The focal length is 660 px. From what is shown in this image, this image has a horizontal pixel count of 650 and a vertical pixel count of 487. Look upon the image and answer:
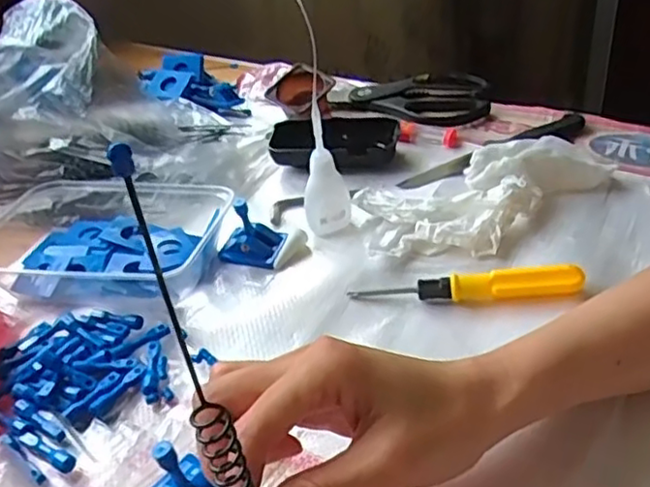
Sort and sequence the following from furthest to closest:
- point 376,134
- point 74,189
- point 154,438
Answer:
point 376,134 > point 74,189 > point 154,438

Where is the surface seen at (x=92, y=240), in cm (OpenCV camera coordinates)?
(-17.2, -0.2, 49.8)

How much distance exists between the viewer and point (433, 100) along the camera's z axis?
628 millimetres

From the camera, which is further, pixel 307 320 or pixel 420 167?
pixel 420 167

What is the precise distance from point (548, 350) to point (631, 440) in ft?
0.24

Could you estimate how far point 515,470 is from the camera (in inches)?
12.57

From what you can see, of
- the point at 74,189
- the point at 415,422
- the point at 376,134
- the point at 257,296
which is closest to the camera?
the point at 415,422

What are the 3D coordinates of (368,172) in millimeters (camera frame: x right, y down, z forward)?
(37, -59, 550)

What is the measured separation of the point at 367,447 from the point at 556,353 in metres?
0.10

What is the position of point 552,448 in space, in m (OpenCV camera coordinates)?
(0.113, 0.101, 0.327)

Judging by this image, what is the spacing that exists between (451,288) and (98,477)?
0.23 m

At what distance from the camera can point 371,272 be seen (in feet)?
1.47

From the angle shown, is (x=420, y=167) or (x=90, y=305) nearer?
(x=90, y=305)

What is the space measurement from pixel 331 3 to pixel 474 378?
1248 mm

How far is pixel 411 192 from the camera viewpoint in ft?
1.72

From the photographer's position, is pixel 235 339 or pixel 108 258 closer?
pixel 235 339

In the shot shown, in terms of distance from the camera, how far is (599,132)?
57.0 cm

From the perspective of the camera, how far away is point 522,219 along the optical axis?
0.47m

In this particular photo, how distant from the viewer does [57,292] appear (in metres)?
0.46

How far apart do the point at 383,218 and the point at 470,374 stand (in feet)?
0.67

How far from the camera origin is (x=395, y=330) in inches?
16.32

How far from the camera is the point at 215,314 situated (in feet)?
1.51

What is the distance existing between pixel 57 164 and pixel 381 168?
26.3 cm
